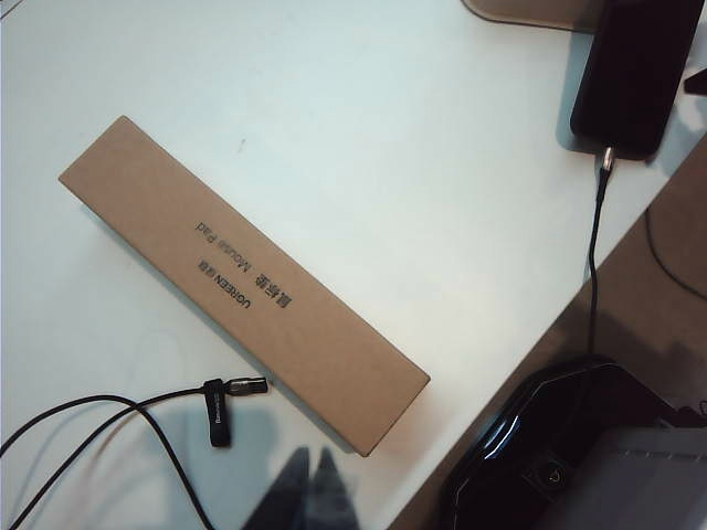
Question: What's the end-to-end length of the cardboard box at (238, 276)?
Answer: 292 mm

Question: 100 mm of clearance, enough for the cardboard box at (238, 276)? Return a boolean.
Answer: true

